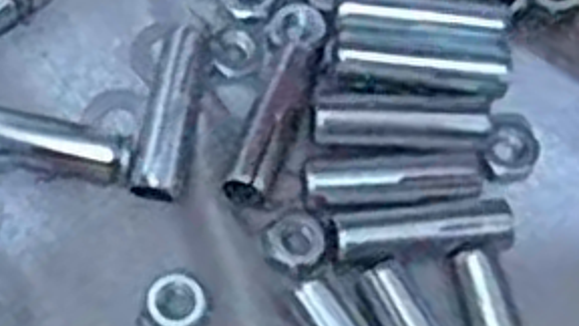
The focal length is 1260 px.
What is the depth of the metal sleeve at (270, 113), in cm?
28.3
